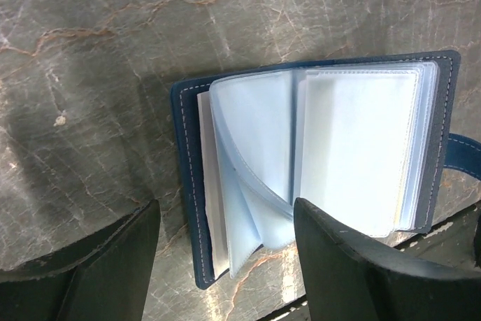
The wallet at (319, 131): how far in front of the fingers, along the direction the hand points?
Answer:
3.5 centimeters
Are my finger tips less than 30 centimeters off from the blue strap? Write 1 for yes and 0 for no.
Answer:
1
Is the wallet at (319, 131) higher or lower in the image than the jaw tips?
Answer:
higher
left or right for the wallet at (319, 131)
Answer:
right
